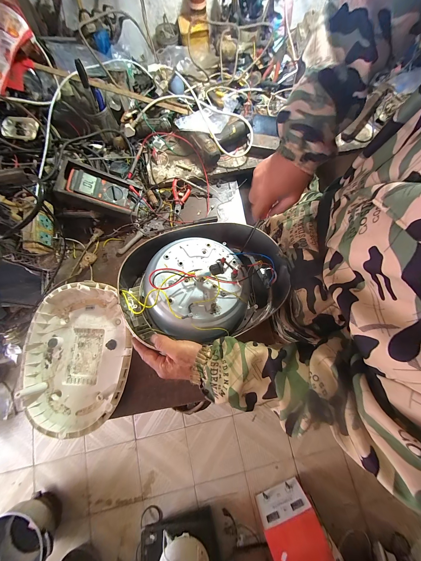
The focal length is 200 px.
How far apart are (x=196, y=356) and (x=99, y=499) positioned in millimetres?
1352

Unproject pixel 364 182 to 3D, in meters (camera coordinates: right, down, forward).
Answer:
(0.192, -0.123, 0.244)

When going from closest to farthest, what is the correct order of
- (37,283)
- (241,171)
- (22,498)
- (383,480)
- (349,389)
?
(383,480)
(349,389)
(241,171)
(37,283)
(22,498)

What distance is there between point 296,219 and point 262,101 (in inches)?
22.81

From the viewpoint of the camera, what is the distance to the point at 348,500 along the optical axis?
1.011 metres

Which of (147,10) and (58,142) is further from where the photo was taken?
(147,10)

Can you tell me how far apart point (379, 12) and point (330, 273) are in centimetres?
30.1

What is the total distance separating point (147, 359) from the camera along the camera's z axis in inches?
13.08

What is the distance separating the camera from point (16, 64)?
49.8 centimetres

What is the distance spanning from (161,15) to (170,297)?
1.007 m

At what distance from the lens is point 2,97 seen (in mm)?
495

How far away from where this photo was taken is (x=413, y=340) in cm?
17.6

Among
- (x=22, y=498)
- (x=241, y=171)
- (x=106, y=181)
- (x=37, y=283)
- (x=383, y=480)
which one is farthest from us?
(x=22, y=498)

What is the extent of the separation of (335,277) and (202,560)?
119.5 cm

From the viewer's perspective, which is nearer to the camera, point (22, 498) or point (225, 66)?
point (225, 66)

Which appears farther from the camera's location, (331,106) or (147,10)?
(147,10)

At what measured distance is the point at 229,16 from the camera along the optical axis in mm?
657

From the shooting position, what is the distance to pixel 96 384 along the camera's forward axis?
1.576 feet

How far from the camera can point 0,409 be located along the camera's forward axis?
45.01 inches

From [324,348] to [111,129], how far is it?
83.6 centimetres

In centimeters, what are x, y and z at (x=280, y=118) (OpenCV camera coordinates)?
(10.7, -24.7, 29.9)

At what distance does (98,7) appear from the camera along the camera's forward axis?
614 mm

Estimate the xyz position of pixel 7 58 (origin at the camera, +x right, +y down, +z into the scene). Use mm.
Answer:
(-499, -549, 482)
